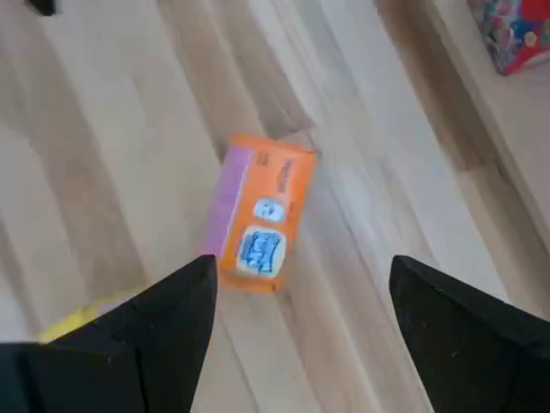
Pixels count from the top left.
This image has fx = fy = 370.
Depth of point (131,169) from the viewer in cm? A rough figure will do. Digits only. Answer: 29
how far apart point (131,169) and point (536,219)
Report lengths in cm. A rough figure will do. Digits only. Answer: 30
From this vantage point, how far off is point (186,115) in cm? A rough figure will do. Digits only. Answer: 30
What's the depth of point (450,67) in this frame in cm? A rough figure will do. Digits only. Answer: 31
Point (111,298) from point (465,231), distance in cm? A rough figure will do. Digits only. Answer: 28
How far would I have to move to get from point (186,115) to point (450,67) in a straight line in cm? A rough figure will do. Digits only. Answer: 22
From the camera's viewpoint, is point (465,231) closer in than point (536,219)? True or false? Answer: false
